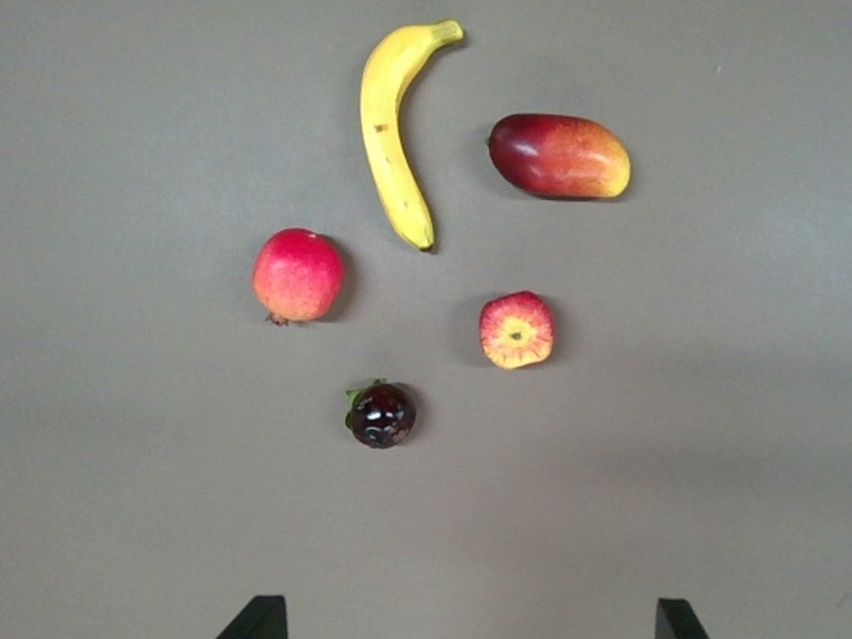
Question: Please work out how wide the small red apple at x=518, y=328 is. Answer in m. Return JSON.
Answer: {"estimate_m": 0.064}

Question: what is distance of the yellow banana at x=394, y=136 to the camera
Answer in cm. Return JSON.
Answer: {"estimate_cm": 52.8}

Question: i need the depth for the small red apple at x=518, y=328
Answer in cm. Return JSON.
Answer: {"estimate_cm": 52.5}

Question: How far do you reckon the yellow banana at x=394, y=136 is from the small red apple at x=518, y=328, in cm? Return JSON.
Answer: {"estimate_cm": 19.5}

